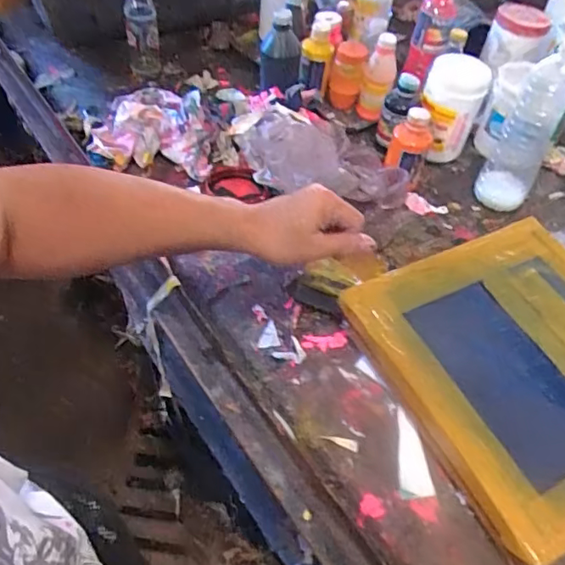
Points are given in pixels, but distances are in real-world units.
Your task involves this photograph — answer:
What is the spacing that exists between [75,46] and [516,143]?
0.915 m

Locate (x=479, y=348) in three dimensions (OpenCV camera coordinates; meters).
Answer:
(0.222, 0.074, 0.610)

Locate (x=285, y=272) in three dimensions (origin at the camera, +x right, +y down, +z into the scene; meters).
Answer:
(0.004, -0.014, 0.755)

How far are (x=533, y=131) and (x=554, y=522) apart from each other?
0.549m

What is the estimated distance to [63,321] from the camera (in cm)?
183.3

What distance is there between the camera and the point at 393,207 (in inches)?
31.50

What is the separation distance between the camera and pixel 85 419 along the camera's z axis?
1706 millimetres

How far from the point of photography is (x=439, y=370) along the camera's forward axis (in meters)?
0.605

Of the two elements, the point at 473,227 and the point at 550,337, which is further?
the point at 473,227

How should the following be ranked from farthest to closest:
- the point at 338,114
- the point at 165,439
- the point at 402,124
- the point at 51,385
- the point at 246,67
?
the point at 51,385 > the point at 165,439 > the point at 246,67 > the point at 338,114 > the point at 402,124

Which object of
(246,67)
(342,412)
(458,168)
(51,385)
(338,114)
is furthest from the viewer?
(51,385)

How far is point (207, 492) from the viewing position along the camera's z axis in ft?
4.845

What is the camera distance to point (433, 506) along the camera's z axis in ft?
1.827

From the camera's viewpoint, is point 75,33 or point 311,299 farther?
point 75,33

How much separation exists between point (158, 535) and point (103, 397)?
1.624 feet

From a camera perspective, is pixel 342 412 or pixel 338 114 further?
pixel 338 114

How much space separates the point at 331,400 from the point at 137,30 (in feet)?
2.602

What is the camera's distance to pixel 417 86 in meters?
0.894

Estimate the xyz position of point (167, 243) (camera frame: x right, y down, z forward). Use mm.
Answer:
(-107, -36, 505)

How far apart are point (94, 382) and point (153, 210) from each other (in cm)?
142.4

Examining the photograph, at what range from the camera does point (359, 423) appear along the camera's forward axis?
0.614m

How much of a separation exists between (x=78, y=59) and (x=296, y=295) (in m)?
0.781

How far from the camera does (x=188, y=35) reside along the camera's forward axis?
1263mm
